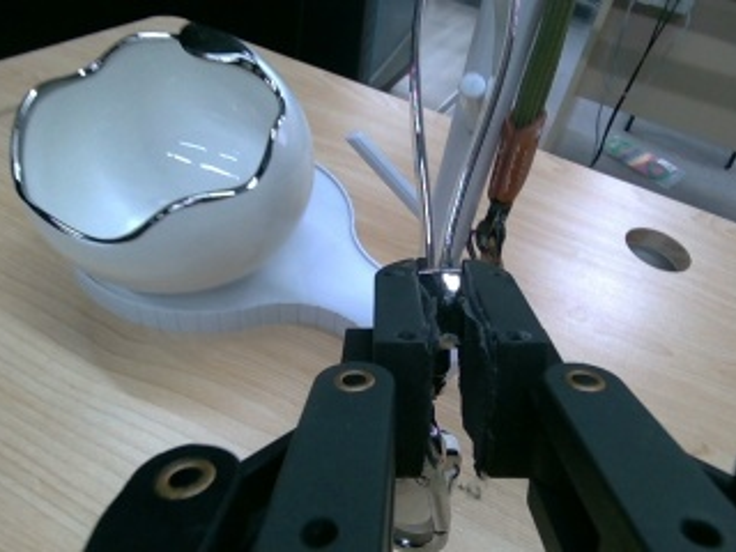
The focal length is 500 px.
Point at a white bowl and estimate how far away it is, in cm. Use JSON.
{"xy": [162, 141], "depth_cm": 27.9}
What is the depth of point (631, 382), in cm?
27.9
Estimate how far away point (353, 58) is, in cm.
137.0
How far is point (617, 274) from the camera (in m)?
0.346
